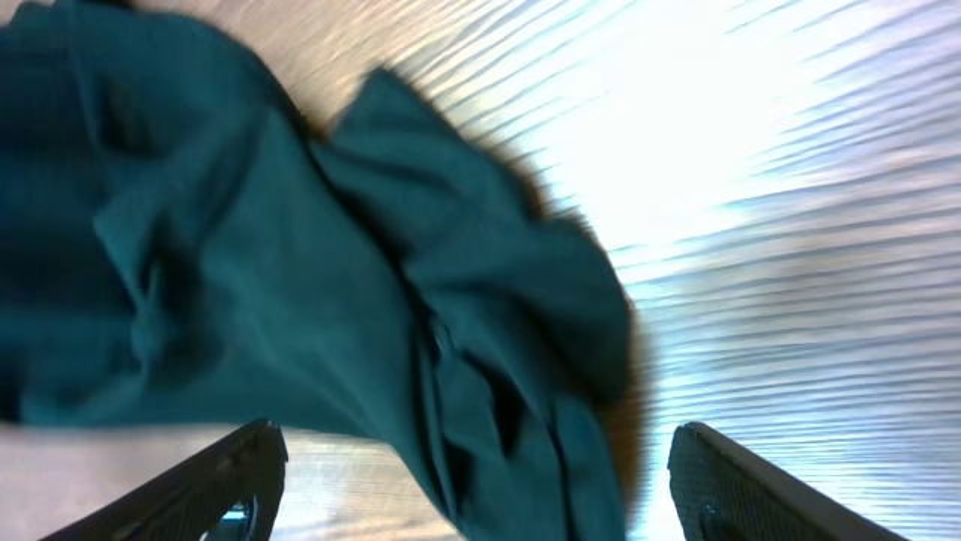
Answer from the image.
Seen from the wrist camera, the garment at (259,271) is offset from the fingertips by 13.5 cm to the left.
